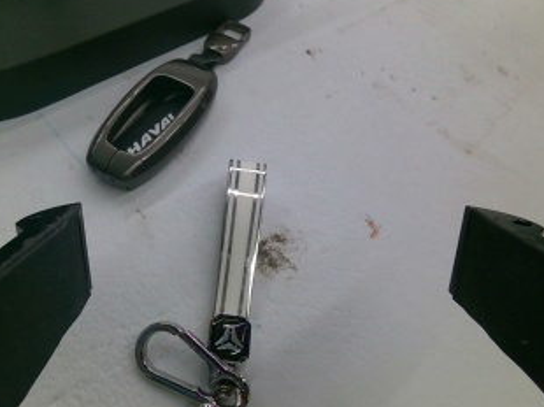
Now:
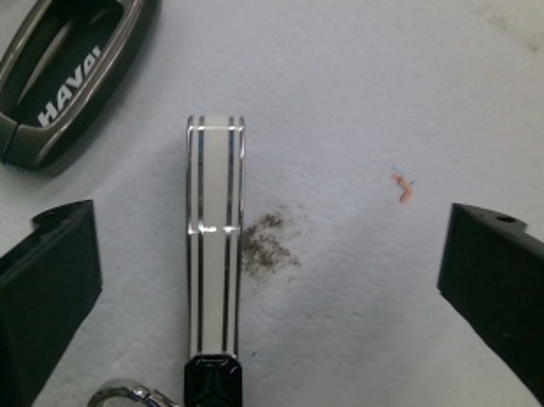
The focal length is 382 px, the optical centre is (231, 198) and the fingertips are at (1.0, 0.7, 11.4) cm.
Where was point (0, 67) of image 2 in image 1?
[111, 115]
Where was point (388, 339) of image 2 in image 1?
[358, 328]
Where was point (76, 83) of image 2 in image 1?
[155, 132]
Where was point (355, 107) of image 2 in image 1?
[341, 173]
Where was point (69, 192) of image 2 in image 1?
[138, 201]
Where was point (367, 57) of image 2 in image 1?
[352, 143]
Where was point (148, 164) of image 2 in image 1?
[195, 190]
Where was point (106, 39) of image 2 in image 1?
[178, 108]
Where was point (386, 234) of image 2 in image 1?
[360, 257]
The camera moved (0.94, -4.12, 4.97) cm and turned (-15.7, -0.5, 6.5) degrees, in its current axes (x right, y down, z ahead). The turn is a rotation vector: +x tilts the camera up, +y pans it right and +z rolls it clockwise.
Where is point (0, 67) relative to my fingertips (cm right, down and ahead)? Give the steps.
Same point in image 1: (111, 115)
Lens distortion: small
Corrected for the turn = (111, 115) rotated by (15.7, 0.5, -6.5) degrees = (87, 12)
Parallax in x = 87 - 0 = 87 px
Pixels from centre = 87 - 231 = -144 px
Depth = (focal length * move right - pixels from centre * move ahead) / parallax = (382 * 0.94 - (-144) * 4.97) / 87 = (359.08 - (-715.68)) / 87 = 1074.76 / 87 = 12.4 cm
Right of the camera = (x - centre x) * depth / focal length = (0 - 231) * 12.4 / 382 = -7.5 cm
Down from the camera = (y - centre y) * depth / focal length = (67 - 198) * 12.4 / 382 = -4.3 cm
From the fingertips = (right, down, depth) - fingertips = (-7.5, -4.3, 12.4) - (1.0, 0.7, 11.4) = (-8.5, -5.0, 1.0) cm
Between the fingers? no
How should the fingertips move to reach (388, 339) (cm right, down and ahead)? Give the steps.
Same point in image 1: (358, 328)
Lens distortion: small
Corrected for the turn = (358, 328) rotated by (15.7, 0.5, -6.5) degrees = (363, 205)
Parallax in y = 205 - 339 = -134 px
Pixels from centre = 205 - 198 = 7 px
Depth = (focal length * move down - pixels from centre * move ahead) / parallax = (382 * (-4.12) - 7 * 4.97) / (-134) = (-1573.84 - 34.79) / (-134) = -1608.63 / (-134) = 12.0 cm
Right of the camera = (x - centre x) * depth / focal length = (388 - 231) * 12.0 / 382 = 4.9 cm
Down from the camera = (y - centre y) * depth / focal length = (339 - 198) * 12.0 / 382 = 4.4 cm
From the fingertips = (right, down, depth) - fingertips = (4.9, 4.4, 12.0) - (1.0, 0.7, 11.4) = (3.9, 3.7, 0.6) cm
Between the fingers? no
